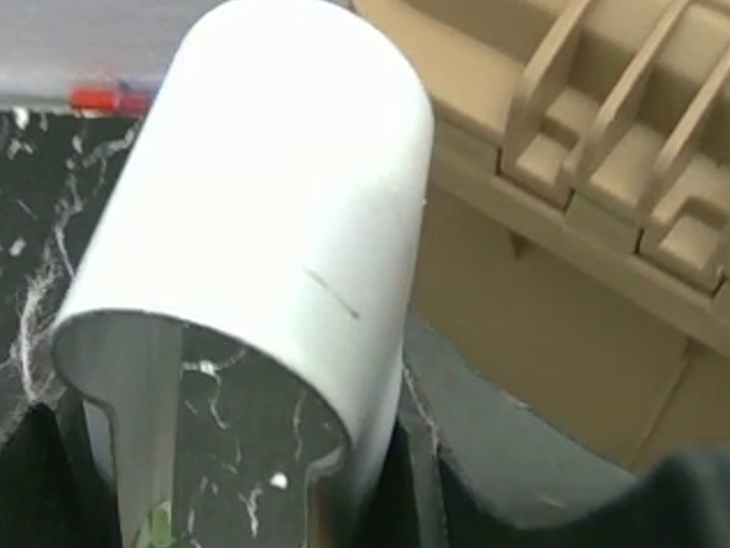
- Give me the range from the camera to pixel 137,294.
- 9.6 cm
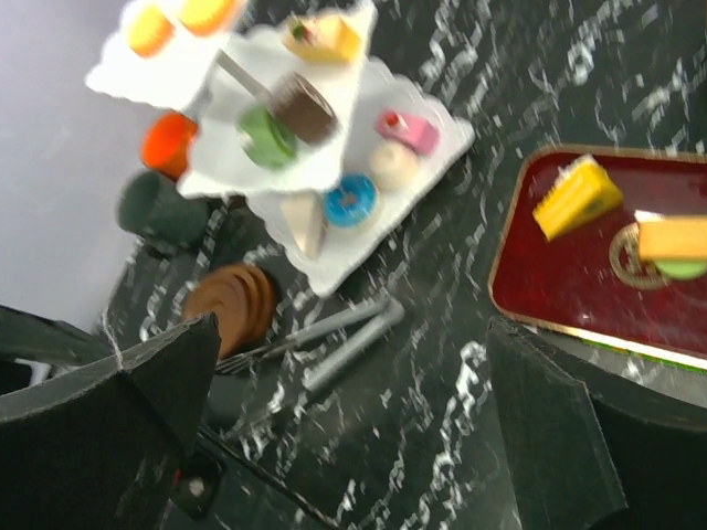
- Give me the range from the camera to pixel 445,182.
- 51.7 cm
